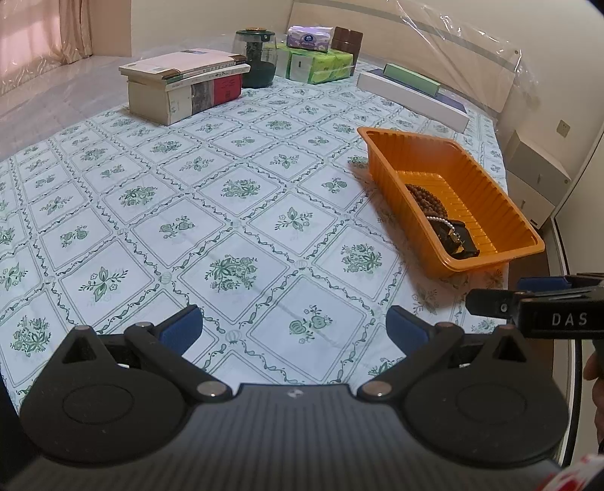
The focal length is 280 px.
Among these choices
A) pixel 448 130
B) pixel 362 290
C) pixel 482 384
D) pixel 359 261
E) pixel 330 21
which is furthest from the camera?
pixel 330 21

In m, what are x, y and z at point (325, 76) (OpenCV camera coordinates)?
(0.090, -0.497, 0.754)

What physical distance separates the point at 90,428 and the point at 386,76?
3.338 feet

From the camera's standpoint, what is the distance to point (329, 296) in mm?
258

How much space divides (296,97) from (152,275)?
1.823 ft

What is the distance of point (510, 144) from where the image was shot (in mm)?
1250

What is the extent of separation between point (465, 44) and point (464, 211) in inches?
58.91

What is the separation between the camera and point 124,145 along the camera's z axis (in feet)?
1.305

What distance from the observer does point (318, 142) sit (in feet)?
1.557

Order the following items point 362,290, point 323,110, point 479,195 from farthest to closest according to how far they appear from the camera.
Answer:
point 323,110 > point 479,195 > point 362,290

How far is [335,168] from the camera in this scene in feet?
1.380

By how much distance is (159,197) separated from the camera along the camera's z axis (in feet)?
1.047

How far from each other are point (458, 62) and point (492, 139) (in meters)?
0.859

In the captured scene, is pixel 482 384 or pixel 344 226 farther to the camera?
pixel 344 226

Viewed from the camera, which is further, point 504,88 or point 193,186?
point 504,88

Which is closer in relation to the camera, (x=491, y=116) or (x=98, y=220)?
(x=98, y=220)

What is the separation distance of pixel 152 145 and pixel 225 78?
0.817 feet

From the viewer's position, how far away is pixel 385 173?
355 mm

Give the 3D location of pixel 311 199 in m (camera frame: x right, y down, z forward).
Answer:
(0.020, -0.052, 0.358)

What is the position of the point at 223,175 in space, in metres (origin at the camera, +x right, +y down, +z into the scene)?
(-0.098, -0.088, 0.369)

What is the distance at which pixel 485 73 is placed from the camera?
1.148 m

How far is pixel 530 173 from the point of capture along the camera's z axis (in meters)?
1.108

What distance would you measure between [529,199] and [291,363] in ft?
5.501
